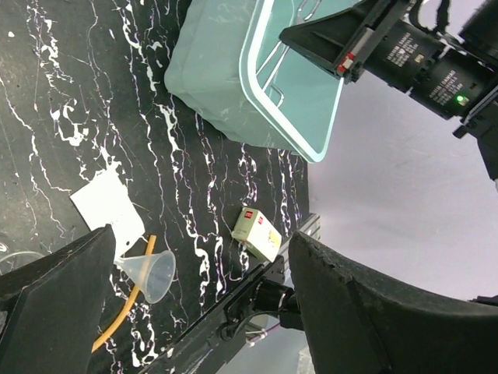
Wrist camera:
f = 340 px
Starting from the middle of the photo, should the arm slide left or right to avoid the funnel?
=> right
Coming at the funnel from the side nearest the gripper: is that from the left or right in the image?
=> right
